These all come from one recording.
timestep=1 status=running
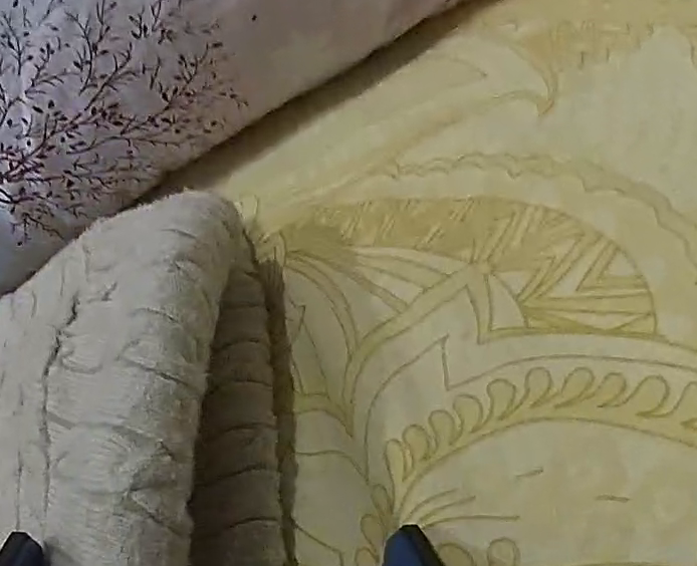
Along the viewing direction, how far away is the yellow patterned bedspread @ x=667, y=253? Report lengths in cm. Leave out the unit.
12.4

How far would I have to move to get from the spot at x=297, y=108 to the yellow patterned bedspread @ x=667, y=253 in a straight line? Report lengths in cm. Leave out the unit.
13.6

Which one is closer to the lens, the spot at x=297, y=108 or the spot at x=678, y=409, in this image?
spot at x=678, y=409

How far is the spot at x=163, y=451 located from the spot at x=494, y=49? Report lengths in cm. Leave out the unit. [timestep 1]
15.1

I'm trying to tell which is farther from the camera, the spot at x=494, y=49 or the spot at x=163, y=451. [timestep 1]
spot at x=494, y=49

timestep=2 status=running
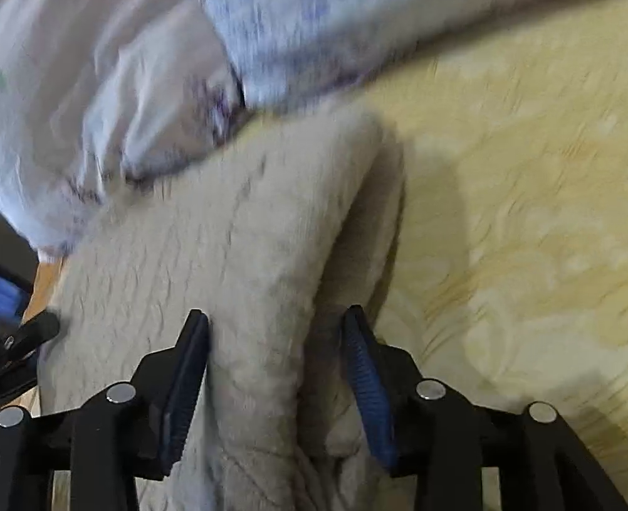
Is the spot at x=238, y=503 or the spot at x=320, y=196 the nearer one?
spot at x=238, y=503

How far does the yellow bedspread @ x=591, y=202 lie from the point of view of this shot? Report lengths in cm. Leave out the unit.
11.1

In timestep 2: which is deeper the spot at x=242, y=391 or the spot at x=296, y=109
spot at x=296, y=109

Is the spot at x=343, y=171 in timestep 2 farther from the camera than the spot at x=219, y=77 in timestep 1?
no

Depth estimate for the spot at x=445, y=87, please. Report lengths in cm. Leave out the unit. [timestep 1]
18.3

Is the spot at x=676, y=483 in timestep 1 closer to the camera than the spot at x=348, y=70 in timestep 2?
yes

